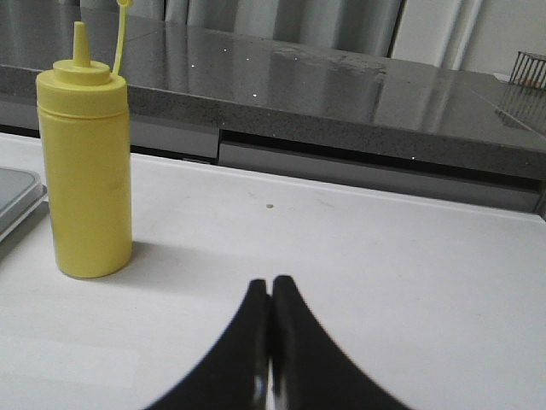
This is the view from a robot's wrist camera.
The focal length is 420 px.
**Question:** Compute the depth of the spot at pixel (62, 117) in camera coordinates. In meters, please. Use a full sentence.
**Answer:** The photo places the spot at pixel (62, 117) at a depth of 0.290 metres.

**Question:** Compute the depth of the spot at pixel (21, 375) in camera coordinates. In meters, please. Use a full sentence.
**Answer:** The photo places the spot at pixel (21, 375) at a depth of 0.272 metres.

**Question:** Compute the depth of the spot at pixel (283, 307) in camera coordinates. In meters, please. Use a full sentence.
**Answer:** The photo places the spot at pixel (283, 307) at a depth of 0.094 metres.

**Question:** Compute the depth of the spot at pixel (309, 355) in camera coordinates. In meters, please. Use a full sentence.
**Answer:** The photo places the spot at pixel (309, 355) at a depth of 0.076 metres.

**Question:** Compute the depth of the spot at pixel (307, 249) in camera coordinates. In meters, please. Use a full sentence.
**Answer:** The photo places the spot at pixel (307, 249) at a depth of 0.443 metres.

